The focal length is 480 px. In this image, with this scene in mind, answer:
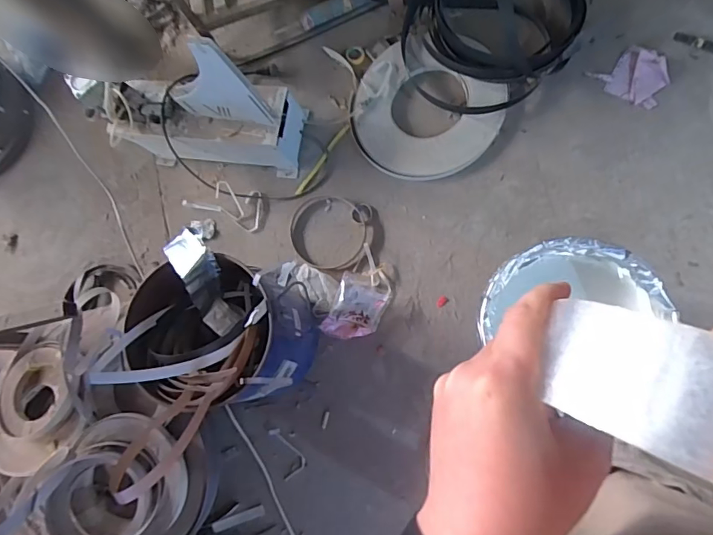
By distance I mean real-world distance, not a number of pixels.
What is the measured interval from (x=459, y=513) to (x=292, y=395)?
1065mm

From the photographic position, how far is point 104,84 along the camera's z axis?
1.175 metres

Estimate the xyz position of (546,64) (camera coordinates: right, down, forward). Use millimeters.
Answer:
(477, -508, 1215)

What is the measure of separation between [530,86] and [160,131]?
961mm

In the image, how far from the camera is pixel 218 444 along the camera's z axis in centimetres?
121.5

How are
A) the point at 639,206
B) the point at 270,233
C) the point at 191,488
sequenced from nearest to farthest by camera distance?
the point at 191,488 < the point at 639,206 < the point at 270,233

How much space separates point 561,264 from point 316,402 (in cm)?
67.7

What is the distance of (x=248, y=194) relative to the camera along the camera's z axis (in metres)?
1.342

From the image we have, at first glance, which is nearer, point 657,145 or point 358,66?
point 657,145

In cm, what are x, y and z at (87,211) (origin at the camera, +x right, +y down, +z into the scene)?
(-81.4, -16.9, 146.4)

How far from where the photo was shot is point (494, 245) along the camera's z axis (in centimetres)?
118.5

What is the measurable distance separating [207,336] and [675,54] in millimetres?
1310

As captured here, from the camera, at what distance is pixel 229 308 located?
1.040 m

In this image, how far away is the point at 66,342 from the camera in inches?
39.74

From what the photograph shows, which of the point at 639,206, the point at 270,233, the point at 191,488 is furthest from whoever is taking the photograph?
the point at 270,233

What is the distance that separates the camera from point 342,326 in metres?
1.192

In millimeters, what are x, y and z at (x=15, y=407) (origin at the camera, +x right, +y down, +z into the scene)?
(-773, 317, 1098)

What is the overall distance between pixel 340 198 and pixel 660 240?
77.4 cm

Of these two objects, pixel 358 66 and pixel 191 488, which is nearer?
pixel 191 488

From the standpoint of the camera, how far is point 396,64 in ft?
4.275

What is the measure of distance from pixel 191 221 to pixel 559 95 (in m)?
1.031

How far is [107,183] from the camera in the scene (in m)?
1.419
